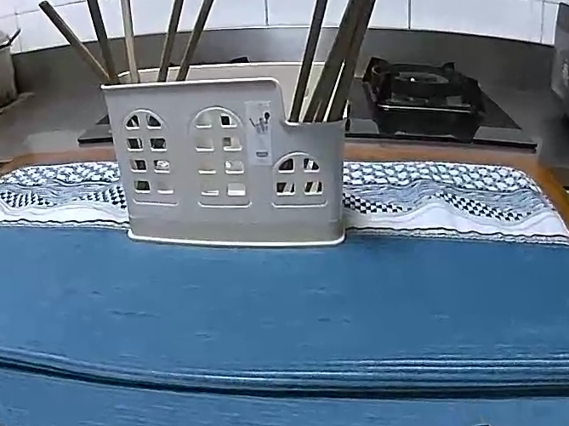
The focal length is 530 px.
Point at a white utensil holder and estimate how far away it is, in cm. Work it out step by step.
Pixel: (213, 161)
Edge pixels: (116, 154), (343, 154)
Size in the image = 343 - 116 = 227 px
Actual size ~ 18.6 cm
Depth = focal length * actual size / size in the image = 530 * 18.6 / 227 = 43.4 cm
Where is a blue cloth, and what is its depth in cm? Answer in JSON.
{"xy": [369, 315], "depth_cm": 34.9}
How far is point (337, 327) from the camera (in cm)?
34.2
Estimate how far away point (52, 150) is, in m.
0.81
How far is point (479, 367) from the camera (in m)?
0.29
